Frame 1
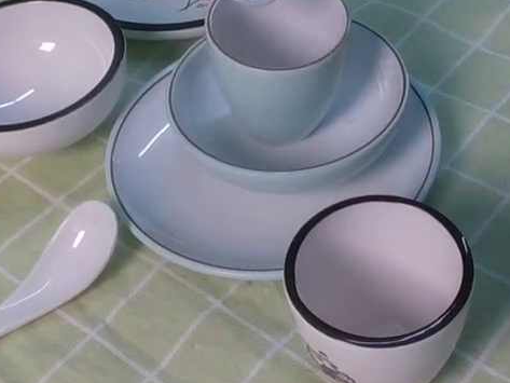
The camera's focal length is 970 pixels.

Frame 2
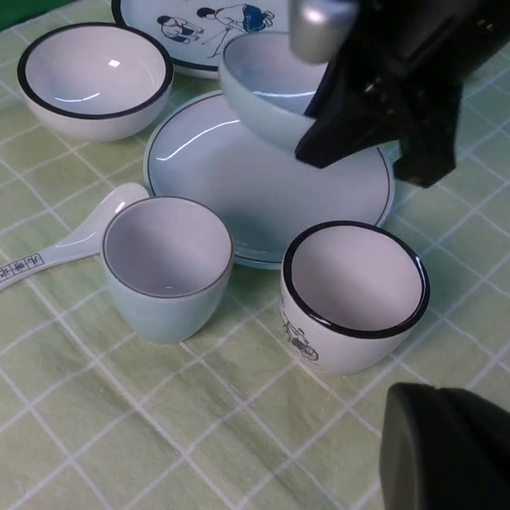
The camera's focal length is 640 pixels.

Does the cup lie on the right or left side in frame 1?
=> right
